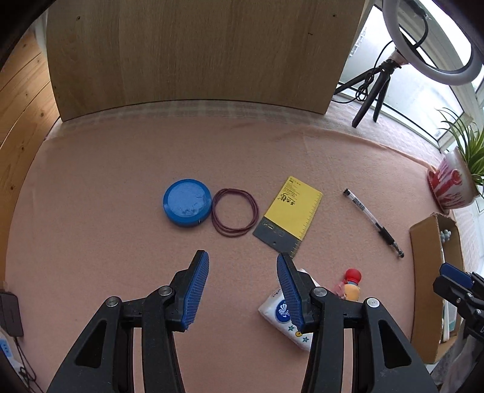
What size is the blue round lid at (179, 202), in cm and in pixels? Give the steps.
Real size ≈ 4.9 cm
Edges: (162, 202), (211, 202)
Size in pixels = 211 - 162 = 49 px
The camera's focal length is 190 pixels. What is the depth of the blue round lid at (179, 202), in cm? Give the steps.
Depth = focal length * real size / size in pixels = 190 * 4.9 / 49 = 19.0 cm
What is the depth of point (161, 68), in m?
0.21
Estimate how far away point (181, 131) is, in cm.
23.2
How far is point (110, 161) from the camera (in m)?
0.20
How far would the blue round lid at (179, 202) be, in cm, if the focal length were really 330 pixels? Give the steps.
Depth = focal length * real size / size in pixels = 330 * 4.9 / 49 = 33.0 cm
